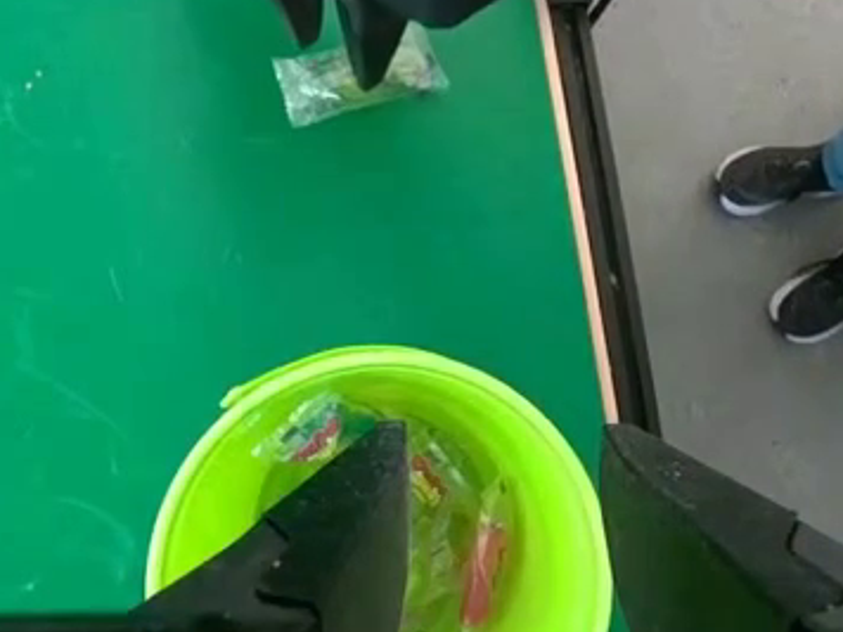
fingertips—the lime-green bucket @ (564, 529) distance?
about 17.0 cm
